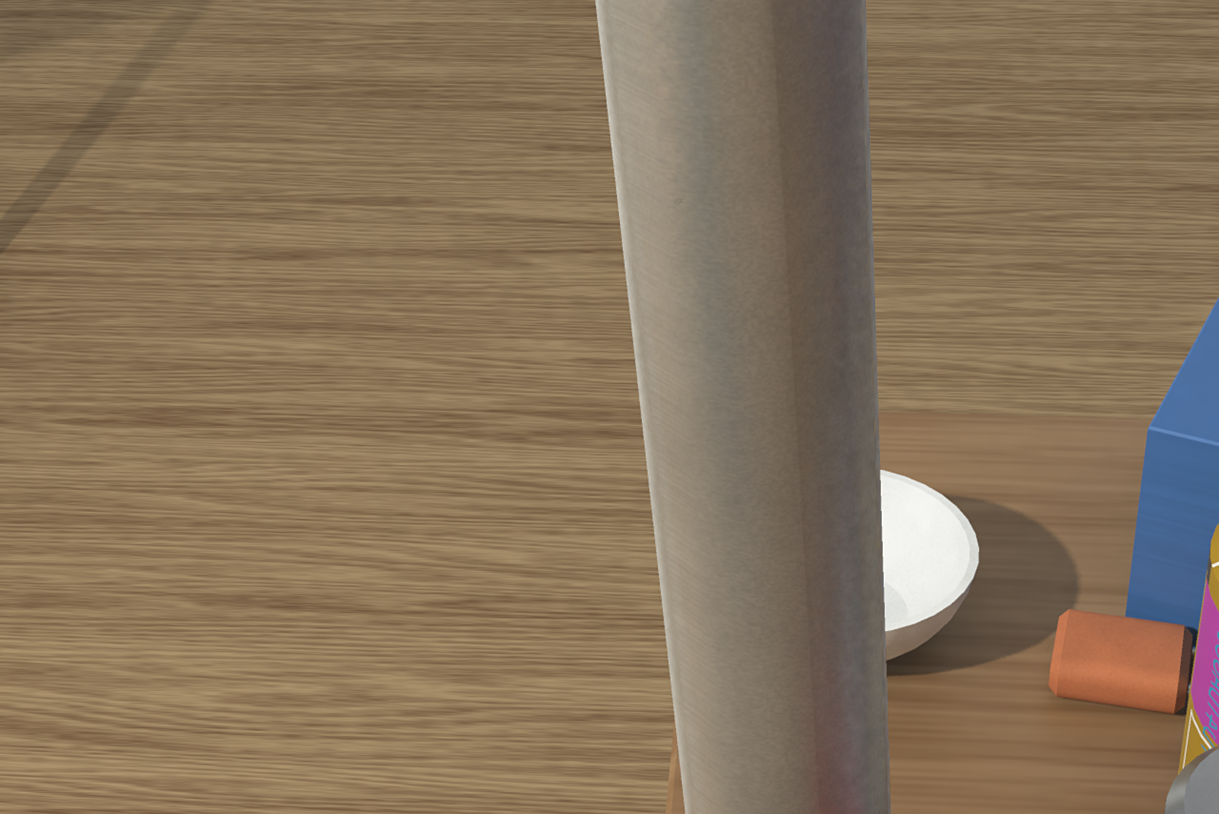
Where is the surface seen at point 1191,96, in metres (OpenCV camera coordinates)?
(0.618, -0.329, 2.599)

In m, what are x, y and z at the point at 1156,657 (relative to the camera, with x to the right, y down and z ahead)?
(0.176, 0.080, 0.788)

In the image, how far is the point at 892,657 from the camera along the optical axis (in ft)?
2.606

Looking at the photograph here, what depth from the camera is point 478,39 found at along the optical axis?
2.757 m

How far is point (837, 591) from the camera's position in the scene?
1.547 ft

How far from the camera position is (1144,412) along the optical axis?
212.2 cm

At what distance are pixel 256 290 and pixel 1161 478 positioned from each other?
1634mm

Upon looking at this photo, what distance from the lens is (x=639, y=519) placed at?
6.607ft

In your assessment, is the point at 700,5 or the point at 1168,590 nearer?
the point at 700,5

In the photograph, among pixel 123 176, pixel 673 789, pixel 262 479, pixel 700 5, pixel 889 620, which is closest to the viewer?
pixel 700 5

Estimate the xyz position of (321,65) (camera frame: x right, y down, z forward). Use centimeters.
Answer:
(-31.9, -37.8, 271.5)

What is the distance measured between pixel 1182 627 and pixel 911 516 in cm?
9.9

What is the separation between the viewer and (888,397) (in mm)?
2150

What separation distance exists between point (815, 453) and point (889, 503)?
40.4cm

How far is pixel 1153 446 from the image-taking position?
2.542ft

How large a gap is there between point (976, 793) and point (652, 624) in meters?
1.145

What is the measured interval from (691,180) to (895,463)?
1.667ft

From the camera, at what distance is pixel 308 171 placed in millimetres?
2516

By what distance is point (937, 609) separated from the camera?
78.4 cm

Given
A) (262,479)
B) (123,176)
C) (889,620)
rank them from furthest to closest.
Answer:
1. (123,176)
2. (262,479)
3. (889,620)

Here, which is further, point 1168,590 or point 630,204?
point 1168,590

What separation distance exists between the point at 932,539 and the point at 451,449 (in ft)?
4.236
